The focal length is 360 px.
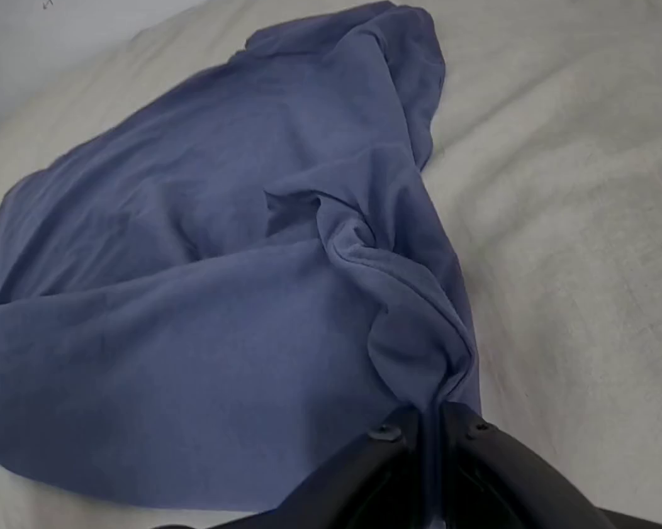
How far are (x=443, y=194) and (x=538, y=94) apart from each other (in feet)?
0.388

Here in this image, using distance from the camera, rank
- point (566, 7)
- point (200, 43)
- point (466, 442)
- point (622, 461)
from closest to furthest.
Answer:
point (466, 442) < point (622, 461) < point (566, 7) < point (200, 43)

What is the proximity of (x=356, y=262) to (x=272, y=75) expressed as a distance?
0.691 ft

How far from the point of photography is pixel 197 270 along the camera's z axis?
0.189 meters

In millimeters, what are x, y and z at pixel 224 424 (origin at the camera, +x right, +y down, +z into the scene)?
(-55, 75, 162)

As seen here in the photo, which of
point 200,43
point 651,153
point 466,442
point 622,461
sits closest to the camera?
point 466,442

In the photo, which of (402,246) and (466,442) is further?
(402,246)

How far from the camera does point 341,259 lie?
15.4 cm

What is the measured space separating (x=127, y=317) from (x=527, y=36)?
1.247ft

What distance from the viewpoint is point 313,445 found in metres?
0.147

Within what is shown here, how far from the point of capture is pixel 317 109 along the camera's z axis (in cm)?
23.7

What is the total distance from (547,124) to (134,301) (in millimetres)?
276

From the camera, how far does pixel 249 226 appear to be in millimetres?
211

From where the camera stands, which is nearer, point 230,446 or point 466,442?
point 466,442

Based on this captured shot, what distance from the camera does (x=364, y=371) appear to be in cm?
15.0

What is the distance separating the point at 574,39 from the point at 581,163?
177 millimetres

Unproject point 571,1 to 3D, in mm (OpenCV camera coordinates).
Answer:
(258, -320, 277)

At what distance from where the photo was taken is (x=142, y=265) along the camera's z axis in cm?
21.8

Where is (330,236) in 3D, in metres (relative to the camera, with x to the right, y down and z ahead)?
(-0.001, -0.013, 0.168)

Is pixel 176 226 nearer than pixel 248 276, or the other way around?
pixel 248 276

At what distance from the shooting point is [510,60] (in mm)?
233

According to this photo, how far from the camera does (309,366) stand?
160mm

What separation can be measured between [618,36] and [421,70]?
21.9 cm
